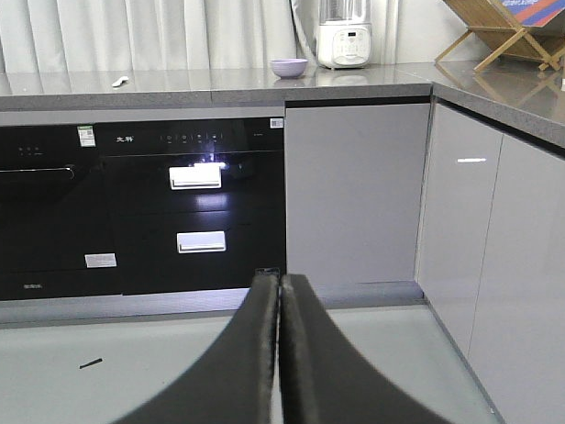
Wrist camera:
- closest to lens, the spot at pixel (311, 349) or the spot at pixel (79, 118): the spot at pixel (311, 349)
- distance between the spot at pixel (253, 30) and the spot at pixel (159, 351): 1.31 m
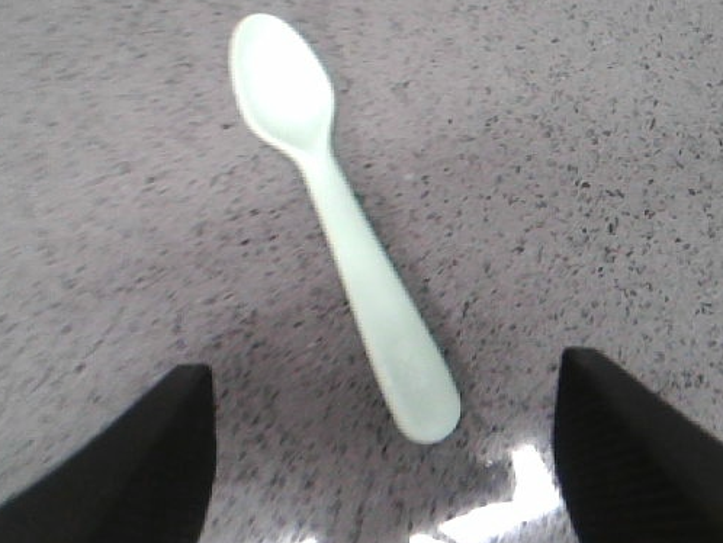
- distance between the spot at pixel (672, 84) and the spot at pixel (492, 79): 0.07 m
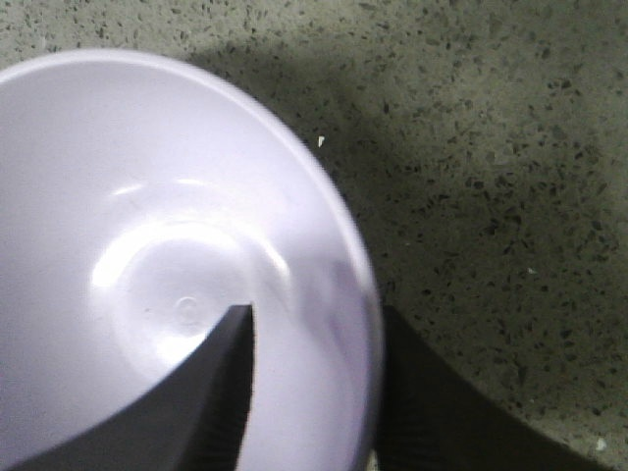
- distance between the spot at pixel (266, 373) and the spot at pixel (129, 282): 0.06 m
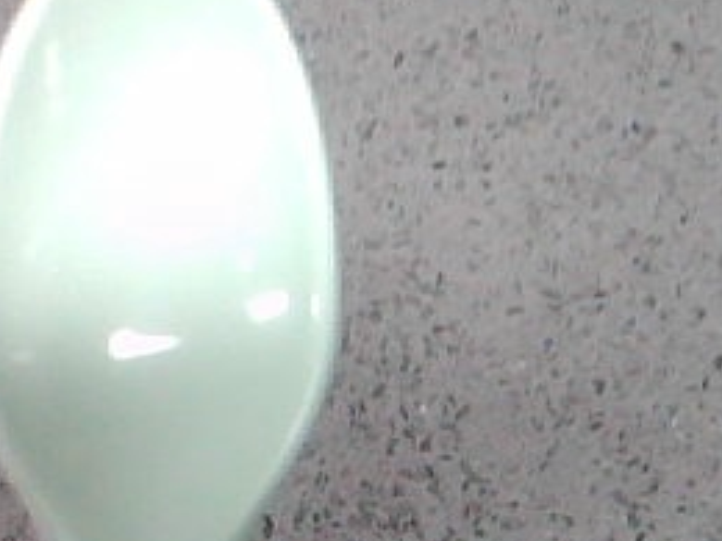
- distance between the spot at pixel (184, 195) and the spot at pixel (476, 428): 0.17 m
